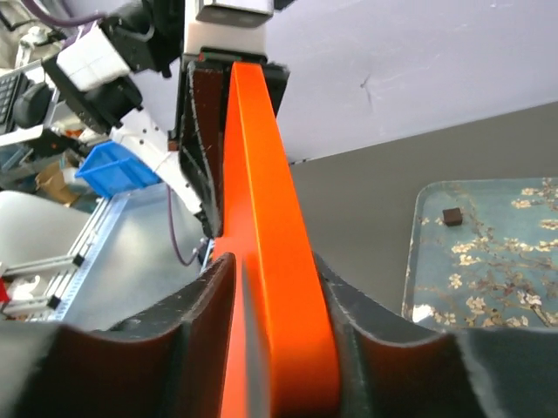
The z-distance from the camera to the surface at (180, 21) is 295 millimetres.
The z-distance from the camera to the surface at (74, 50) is 429 millimetres.
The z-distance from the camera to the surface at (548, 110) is 657 millimetres.
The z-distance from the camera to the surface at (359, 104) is 796 millimetres.
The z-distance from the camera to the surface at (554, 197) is 529 millimetres.
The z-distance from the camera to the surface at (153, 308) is 85 millimetres.
